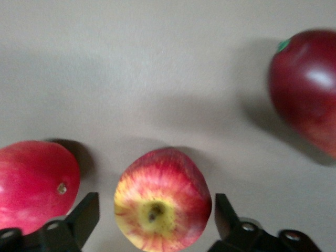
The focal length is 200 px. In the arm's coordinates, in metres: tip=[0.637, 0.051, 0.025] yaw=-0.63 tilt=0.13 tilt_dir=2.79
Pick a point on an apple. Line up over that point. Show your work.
Apple: at (163, 205)
Going straight down, the gripper lands at: (156, 205)
Gap right in the image ≈ 0.011 m
Gap up in the image ≈ 0.017 m
Image right, in the arm's axes = (cos(yaw), sin(yaw)) = (cos(-0.63), sin(-0.63)) = (0.808, -0.589)
Image up, in the arm's axes = (-sin(yaw), cos(yaw)) = (0.589, 0.808)
Move = gap right · image right + gap up · image up = 0.011 · (0.808, -0.589) + 0.017 · (0.589, 0.808) = (0.019, 0.007) m
Target = tip + move = (0.637, 0.051) + (0.019, 0.007) = (0.656, 0.058) m
Distance to move = √(0.019² + 0.007²) = 0.02025 m
Already lined up (within 0.02 m)? 0.02025 ≥ 0.02, so no
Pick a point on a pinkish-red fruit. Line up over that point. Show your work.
Pinkish-red fruit: at (34, 183)
Going straight down, the gripper lands at: (156, 205)
Gap right in the image ≈ -0.081 m
Gap up in the image ≈ 0.026 m
Image right, in the arm's axes = (cos(yaw), sin(yaw)) = (cos(-0.63), sin(-0.63)) = (0.808, -0.589)
Image up, in the arm's axes = (-sin(yaw), cos(yaw)) = (0.589, 0.808)
Move = gap right · image right + gap up · image up = -0.081 · (0.808, -0.589) + 0.026 · (0.589, 0.808) = (-0.050, 0.069) m
Target = tip + move = (0.637, 0.051) + (-0.050, 0.069) = (0.587, 0.120) m
Distance to move = √((-0.050)² + 0.069²) = 0.085 m
Already lined up (within 0.02 m)? 0.085 ≥ 0.02, so no
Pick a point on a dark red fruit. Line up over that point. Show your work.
Dark red fruit: at (310, 89)
Going straight down, the gripper lands at: (156, 205)
Gap right in the image ≈ 0.099 m
Gap up in the image ≈ 0.088 m
Image right, in the arm's axes = (cos(yaw), sin(yaw)) = (cos(-0.63), sin(-0.63)) = (0.808, -0.589)
Image up, in the arm's axes = (-sin(yaw), cos(yaw)) = (0.589, 0.808)
Move = gap right · image right + gap up · image up = 0.099 · (0.808, -0.589) + 0.088 · (0.589, 0.808) = (0.132, 0.013) m
Target = tip + move = (0.637, 0.051) + (0.132, 0.013) = (0.769, 0.064) m
Distance to move = √(0.132² + 0.013²) = 0.133 m
Already lined up (within 0.02 m)? 0.133 ≥ 0.02, so no
